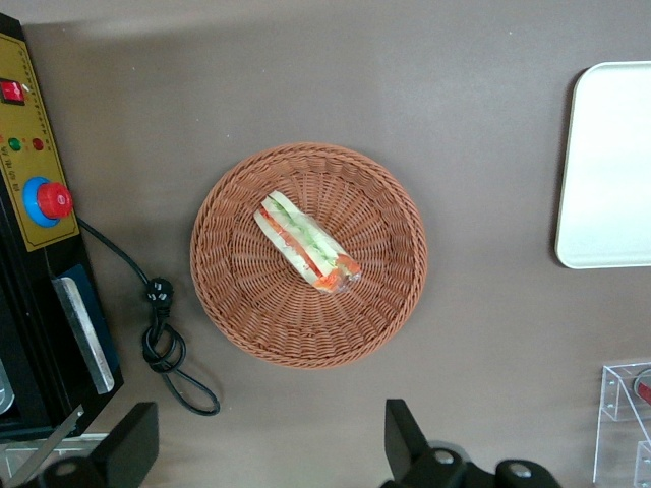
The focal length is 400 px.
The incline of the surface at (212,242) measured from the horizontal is 61°.
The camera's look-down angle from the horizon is 77°.
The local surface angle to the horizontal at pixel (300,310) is 5°.
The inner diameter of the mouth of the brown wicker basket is 27.6 cm.
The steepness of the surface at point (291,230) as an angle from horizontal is 51°.
